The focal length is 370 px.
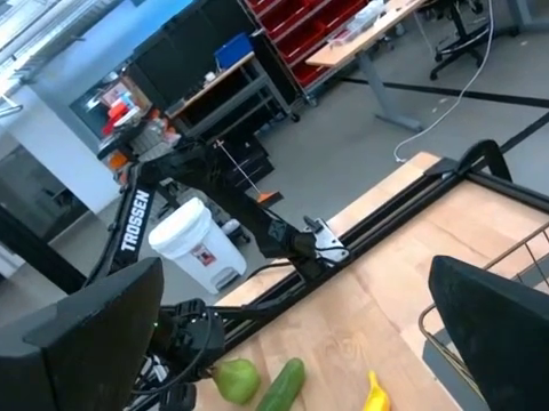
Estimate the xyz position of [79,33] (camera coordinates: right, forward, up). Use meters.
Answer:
(-2.443, 4.508, 2.152)

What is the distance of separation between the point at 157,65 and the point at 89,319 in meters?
4.694

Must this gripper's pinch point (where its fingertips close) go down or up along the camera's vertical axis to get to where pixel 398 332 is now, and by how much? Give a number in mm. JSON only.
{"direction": "down", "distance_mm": 183}

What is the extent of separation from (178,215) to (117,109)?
1.257 m

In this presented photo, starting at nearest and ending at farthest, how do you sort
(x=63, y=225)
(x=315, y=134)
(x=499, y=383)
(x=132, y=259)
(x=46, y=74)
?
1. (x=499, y=383)
2. (x=132, y=259)
3. (x=315, y=134)
4. (x=46, y=74)
5. (x=63, y=225)

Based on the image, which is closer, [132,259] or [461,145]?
[132,259]

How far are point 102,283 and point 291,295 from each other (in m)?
0.721

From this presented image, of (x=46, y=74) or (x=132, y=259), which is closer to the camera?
(x=132, y=259)

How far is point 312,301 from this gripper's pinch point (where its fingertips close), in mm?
677

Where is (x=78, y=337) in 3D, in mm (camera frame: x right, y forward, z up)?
(-35, 65, -24)

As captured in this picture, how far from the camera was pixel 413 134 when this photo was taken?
2.716 metres

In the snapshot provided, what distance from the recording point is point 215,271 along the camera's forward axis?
2547 mm

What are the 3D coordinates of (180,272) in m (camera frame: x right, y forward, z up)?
(-0.826, 3.188, -0.583)

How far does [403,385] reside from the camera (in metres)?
0.524

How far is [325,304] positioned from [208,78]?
3925mm

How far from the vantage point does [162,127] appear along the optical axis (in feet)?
9.575

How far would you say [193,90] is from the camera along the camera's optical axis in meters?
4.234

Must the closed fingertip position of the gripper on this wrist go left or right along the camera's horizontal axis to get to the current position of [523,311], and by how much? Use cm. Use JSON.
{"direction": "right", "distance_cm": 4.3}

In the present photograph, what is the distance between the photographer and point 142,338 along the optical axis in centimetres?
9.1

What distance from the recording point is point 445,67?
126.22 inches

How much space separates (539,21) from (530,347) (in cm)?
361.0

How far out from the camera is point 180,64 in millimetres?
4297

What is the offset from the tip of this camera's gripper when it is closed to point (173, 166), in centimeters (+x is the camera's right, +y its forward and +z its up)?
(-16.4, 45.9, 8.0)

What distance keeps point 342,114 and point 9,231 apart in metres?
3.523

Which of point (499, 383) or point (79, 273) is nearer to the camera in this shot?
point (499, 383)

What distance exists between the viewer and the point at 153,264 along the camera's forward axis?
99mm

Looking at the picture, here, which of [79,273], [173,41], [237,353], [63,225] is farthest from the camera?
[63,225]
